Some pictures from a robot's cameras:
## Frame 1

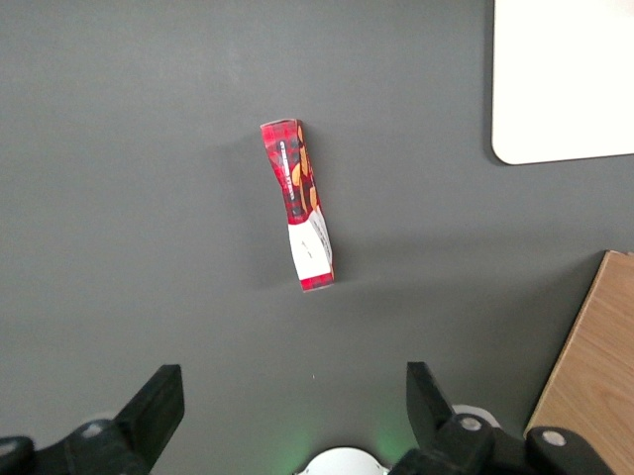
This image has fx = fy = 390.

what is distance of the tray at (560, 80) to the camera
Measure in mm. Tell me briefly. 524 millimetres.
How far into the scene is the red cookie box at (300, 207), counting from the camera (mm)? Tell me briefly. About 485 millimetres.
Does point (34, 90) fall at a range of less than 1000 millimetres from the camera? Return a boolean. True
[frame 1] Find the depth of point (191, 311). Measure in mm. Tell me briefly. Estimated at 606 millimetres.
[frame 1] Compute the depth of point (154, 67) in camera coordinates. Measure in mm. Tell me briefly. 514 millimetres.
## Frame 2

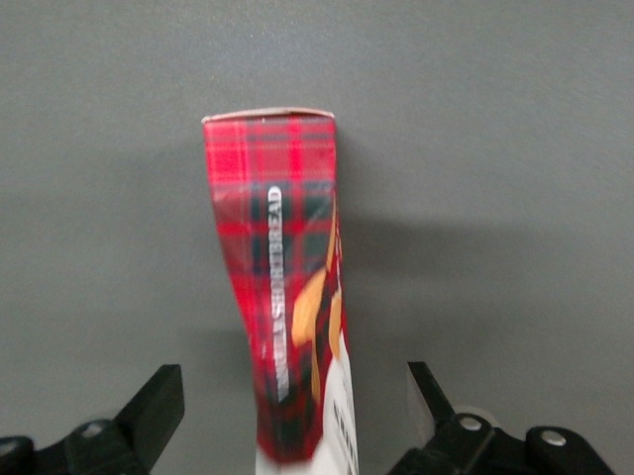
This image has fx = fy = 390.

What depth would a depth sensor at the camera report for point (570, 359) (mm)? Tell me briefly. Maybe 249 millimetres.
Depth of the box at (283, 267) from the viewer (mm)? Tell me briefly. I'd estimate 109 millimetres.
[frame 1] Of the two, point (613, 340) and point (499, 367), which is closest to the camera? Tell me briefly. Point (613, 340) is closer to the camera.
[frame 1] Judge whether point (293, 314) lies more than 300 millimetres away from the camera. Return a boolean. True
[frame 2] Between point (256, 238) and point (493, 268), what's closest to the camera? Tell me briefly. Point (256, 238) is nearer the lens.
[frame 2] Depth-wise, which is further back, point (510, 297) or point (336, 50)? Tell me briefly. Point (510, 297) is the more distant one.
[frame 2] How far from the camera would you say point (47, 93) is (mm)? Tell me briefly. About 206 millimetres from the camera.
